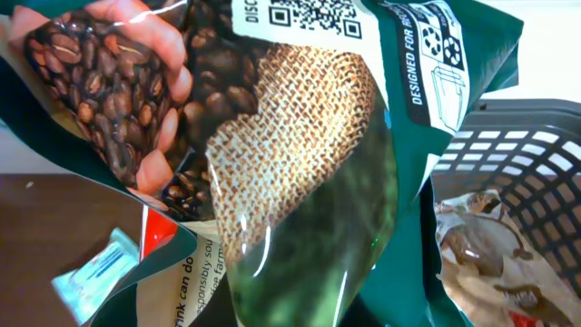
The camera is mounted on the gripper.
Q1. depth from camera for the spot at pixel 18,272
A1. Maybe 50.7 cm.

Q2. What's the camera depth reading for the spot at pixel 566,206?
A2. It's roughly 38.4 cm from the lens.

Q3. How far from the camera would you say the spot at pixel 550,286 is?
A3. Its depth is about 37.4 cm.

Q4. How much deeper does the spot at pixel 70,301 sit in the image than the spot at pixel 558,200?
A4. 6.5 cm.

